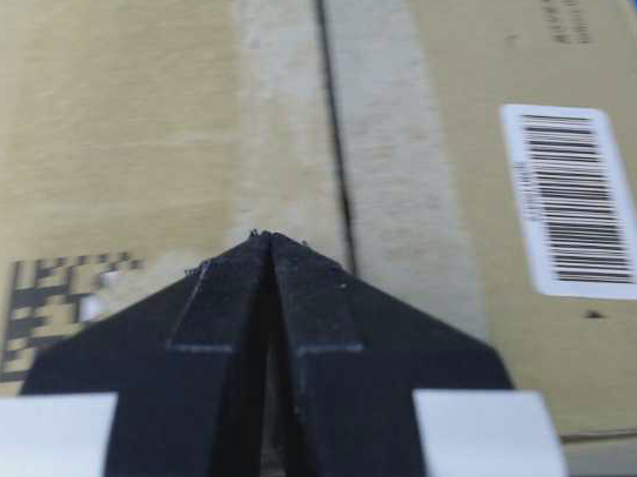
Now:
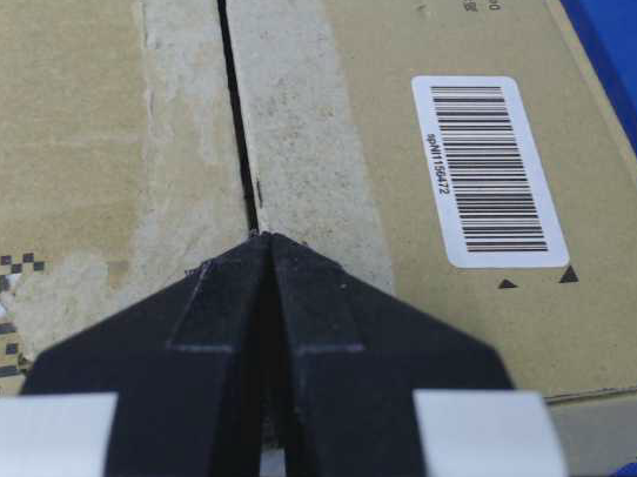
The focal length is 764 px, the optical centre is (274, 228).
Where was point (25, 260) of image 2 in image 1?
[121, 258]
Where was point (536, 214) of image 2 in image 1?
[622, 246]
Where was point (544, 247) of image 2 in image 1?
[630, 279]
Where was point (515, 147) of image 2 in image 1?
[602, 179]
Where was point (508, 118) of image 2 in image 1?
[596, 150]
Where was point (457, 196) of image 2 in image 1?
[544, 225]
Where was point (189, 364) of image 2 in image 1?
on the gripper
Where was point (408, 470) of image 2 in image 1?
on the gripper
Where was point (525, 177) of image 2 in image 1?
[612, 210]
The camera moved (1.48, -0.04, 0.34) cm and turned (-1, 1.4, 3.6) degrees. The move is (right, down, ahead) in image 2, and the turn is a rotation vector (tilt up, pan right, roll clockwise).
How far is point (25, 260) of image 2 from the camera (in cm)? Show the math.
Same point in image 1: (121, 258)
Lens distortion: small
Without the rotation = (121, 258) rotated by (1, -1.4, -3.6) degrees = (103, 255)
Parallax in x = 103 - 25 = 78 px
Pixels from centre = 103 - 274 = -171 px
Depth = (focal length * move right - pixels from centre * move ahead) / parallax = (764 * 1.48 - (-171) * 0.34) / 78 = (1130.72 - (-58.14)) / 78 = 1188.86 / 78 = 15.2 cm
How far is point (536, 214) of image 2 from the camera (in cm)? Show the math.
Same point in image 1: (622, 246)
Lens distortion: small
Without the rotation = (622, 246) rotated by (1, -1.4, -3.6) degrees = (600, 211)
Parallax in x = 600 - 536 = 64 px
Pixels from centre = 600 - 274 = 326 px
Depth = (focal length * move right - pixels from centre * move ahead) / parallax = (764 * 1.48 - 326 * 0.34) / 64 = (1130.72 - 110.84) / 64 = 1019.88 / 64 = 15.9 cm
